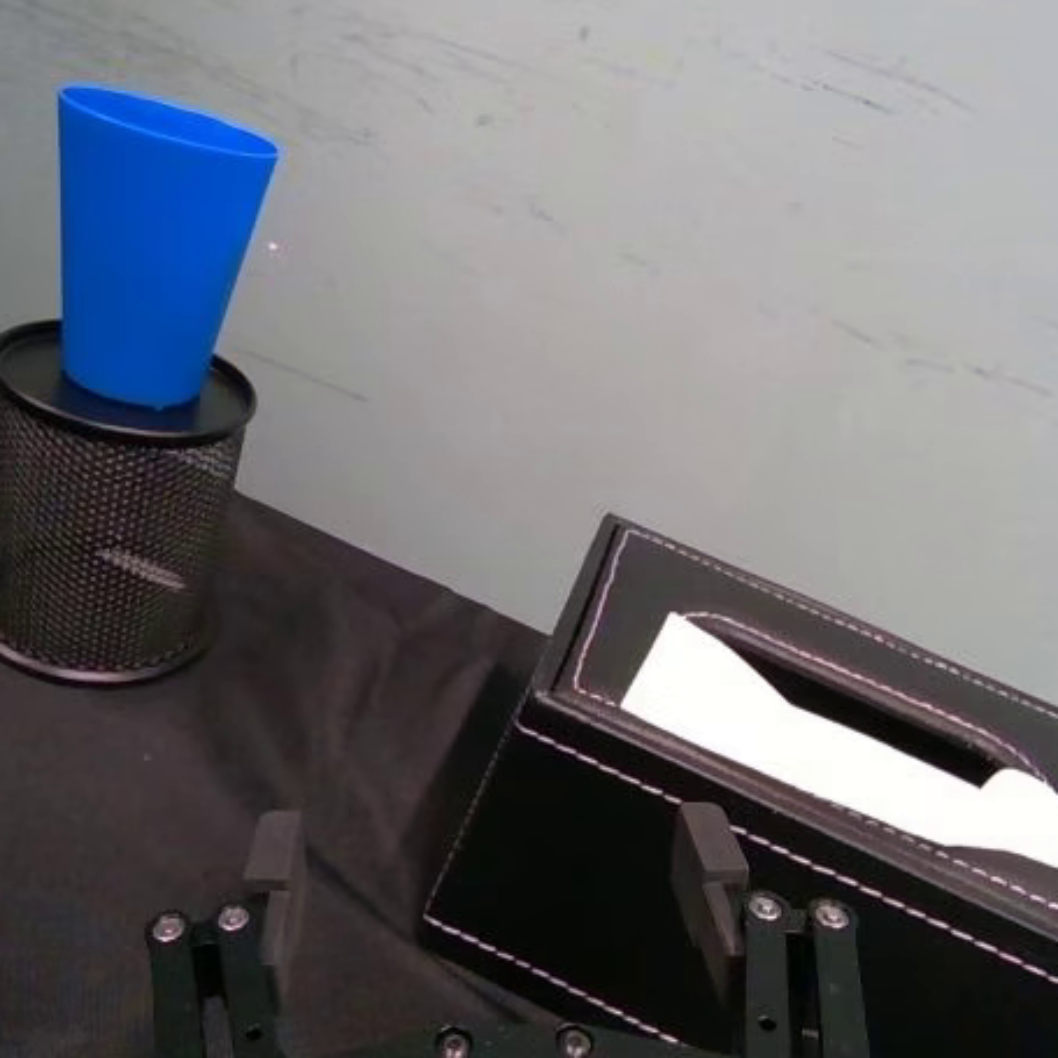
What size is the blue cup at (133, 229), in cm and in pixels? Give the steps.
Actual size ≈ 9.2 cm
Endpoints: (83, 385), (174, 106)
Apparent size = √((174 - 83)² + (385 - 106)²) = 293 px
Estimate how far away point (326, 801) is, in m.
0.294
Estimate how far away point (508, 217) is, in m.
0.645
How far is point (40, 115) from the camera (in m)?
0.724
